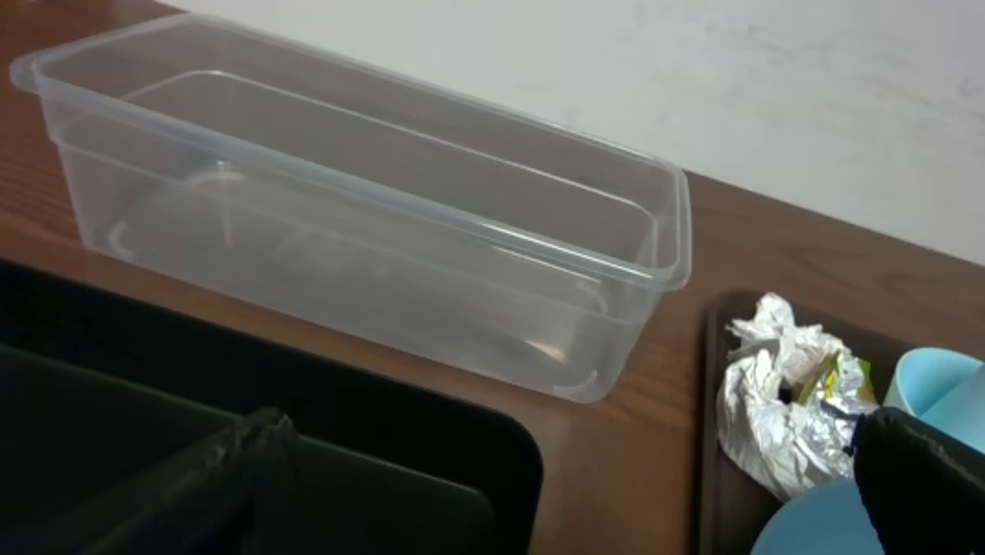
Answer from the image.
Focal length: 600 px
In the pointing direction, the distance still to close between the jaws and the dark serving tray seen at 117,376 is 0.131 metres.
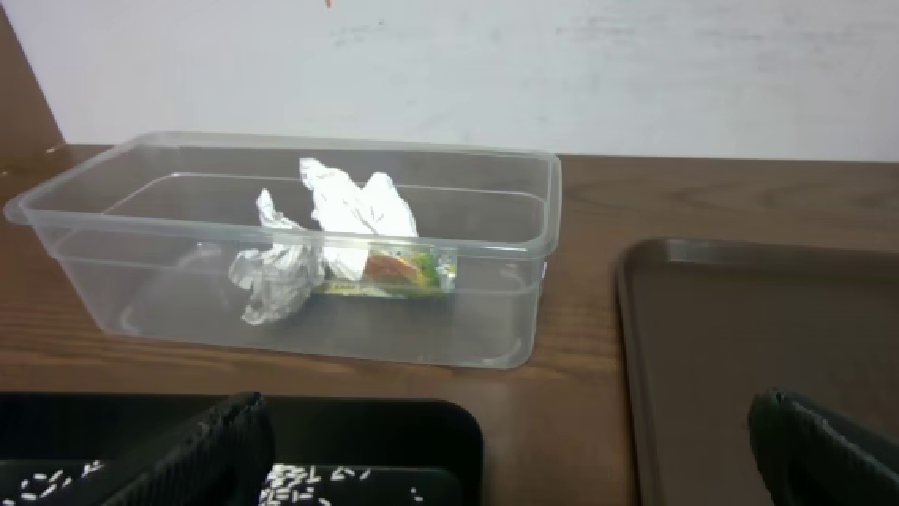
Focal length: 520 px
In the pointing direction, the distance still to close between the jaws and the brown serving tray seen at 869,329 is 0.224 metres.
